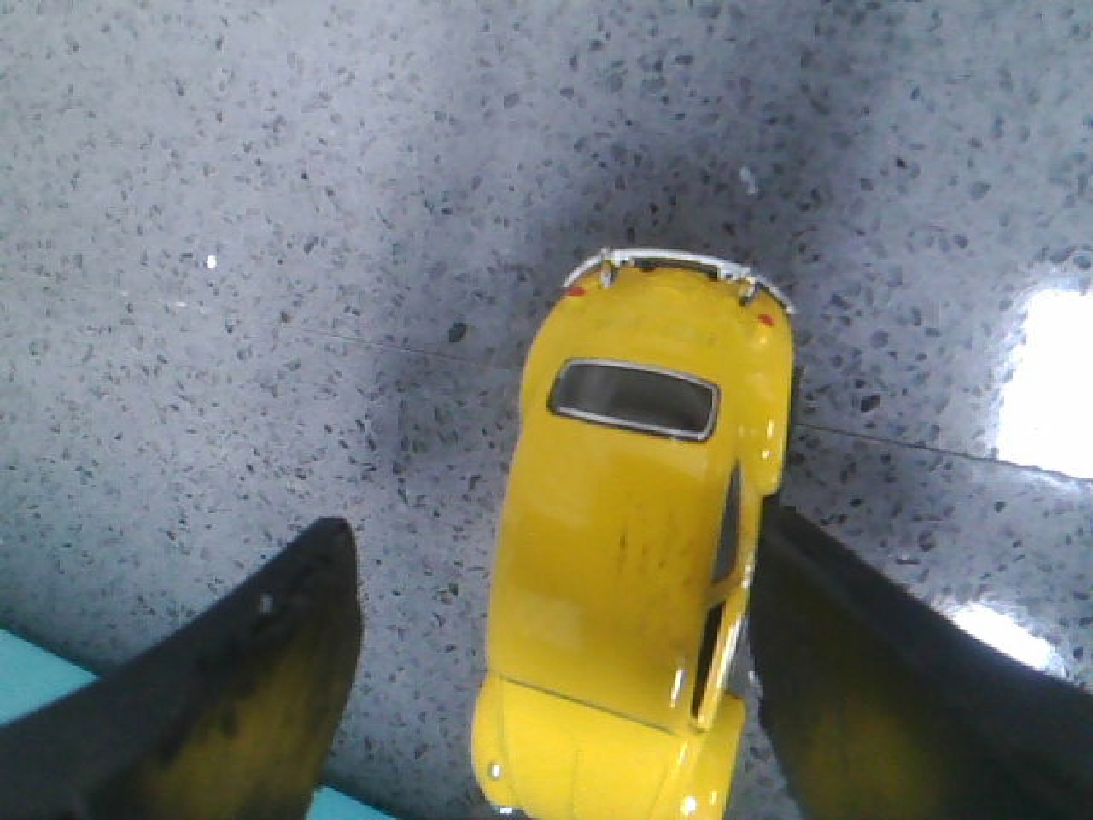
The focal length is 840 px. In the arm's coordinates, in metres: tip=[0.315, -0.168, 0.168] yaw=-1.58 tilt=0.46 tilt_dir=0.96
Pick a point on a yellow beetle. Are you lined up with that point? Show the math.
Yellow beetle: at (636, 547)
Going straight down, the gripper lands at: (565, 595)
Offset right in the picture ≈ 0.010 m
Offset up in the picture ≈ 0.009 m
Picture right, in the arm's axes = (cos(yaw), sin(yaw)) = (cos(-1.58), sin(-1.58)) = (-0.009, -1.000)
Picture up, in the arm's axes = (-sin(yaw), cos(yaw)) = (1.000, -0.009)
Move = offset right × picture right + offset up × picture up = 0.010 × (-0.009, -1.000) + 0.009 × (1.000, -0.009) = (0.009, -0.010) m
New position = tip + move = (0.315, -0.168) + (0.009, -0.010) = (0.324, -0.178) m
Length of the move = √(0.009² + (-0.010)²) = 0.013 m
Lined up (within 0.02 m)? 0.013 < 0.02, so yes
